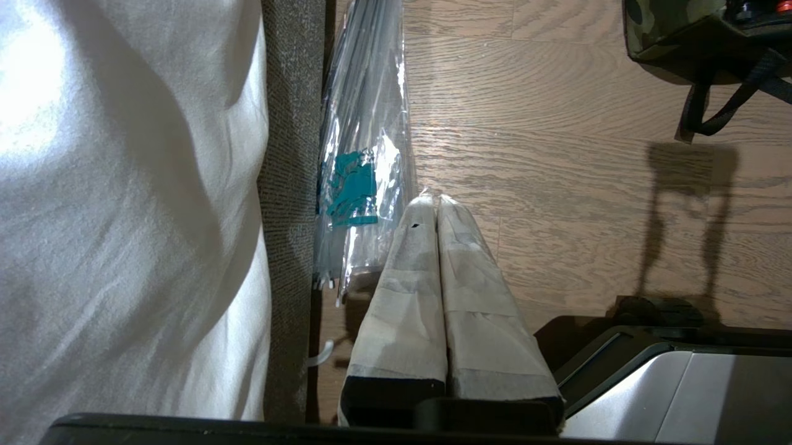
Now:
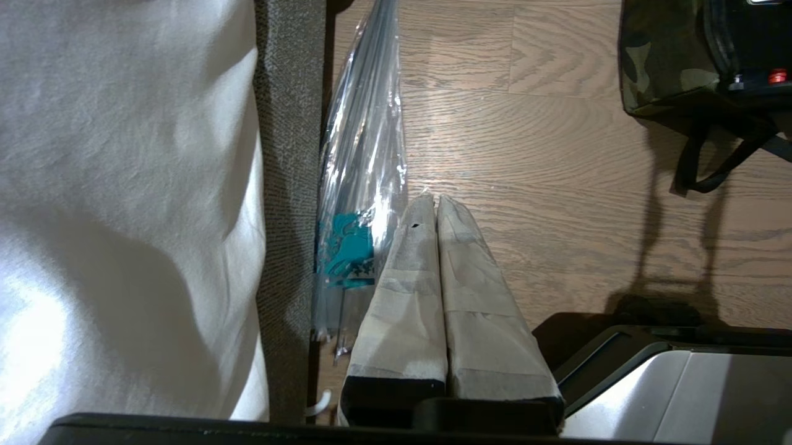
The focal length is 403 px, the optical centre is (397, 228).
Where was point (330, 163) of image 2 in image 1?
[332, 106]
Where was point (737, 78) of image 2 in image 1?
[745, 6]
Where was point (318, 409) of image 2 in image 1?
[320, 360]
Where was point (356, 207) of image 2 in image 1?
[359, 146]
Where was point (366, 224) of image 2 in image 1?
[369, 161]
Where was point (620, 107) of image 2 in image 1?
[624, 52]
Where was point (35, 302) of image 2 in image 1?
[32, 29]
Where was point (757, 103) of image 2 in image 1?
[765, 32]
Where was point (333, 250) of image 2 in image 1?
[336, 191]
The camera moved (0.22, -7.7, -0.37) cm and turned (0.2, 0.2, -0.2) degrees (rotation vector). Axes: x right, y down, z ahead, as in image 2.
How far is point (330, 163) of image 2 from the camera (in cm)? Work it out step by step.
Match in image 1: (332, 106)
Lens distortion: small
Without the rotation = (332, 106) rotated by (-0.2, -0.2, 0.2) degrees = (331, 107)
Parallax in y = 107 − 163 = -56 px
Pixels from centre = 107 − 228 = -121 px
Depth = (focal length × move down − pixels from centre × move ahead) ÷ parallax = (403 × (-7.7) − (-121) × (-0.37)) ÷ (-56) = (-3103.1 − 44.77) ÷ (-56) = -3147.87 ÷ (-56) = 56.2 cm
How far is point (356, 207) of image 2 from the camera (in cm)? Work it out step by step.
Match in image 1: (359, 146)
Lens distortion: small
Without the rotation = (359, 146) rotated by (-0.2, -0.2, 0.2) degrees = (358, 147)
Parallax in y = 147 − 207 = -60 px
Pixels from centre = 147 − 228 = -81 px
Depth = (focal length × move down − pixels from centre × move ahead) ÷ parallax = (403 × (-7.7) − (-81) × (-0.37)) ÷ (-60) = (-3103.1 − 29.97) ÷ (-60) = -3133.07 ÷ (-60) = 52.2 cm
